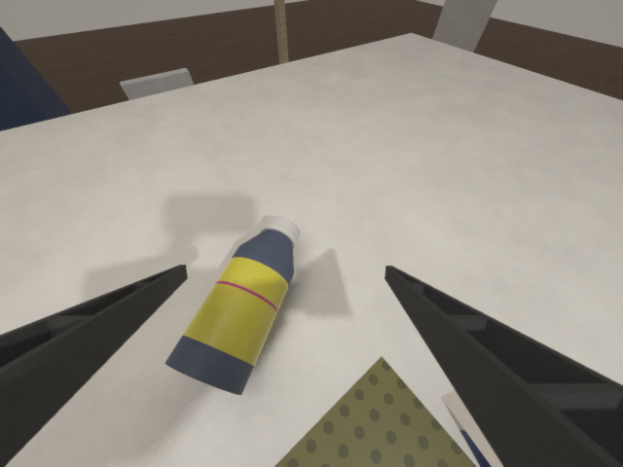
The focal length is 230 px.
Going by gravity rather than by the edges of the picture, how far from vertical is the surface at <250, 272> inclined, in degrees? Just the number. 82
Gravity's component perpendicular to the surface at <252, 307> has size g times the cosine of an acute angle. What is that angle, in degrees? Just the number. 36
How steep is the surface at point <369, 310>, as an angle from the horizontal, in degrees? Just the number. 0
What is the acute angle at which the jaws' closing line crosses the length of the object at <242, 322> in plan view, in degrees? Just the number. 70
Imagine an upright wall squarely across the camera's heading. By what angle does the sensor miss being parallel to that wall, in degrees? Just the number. 54
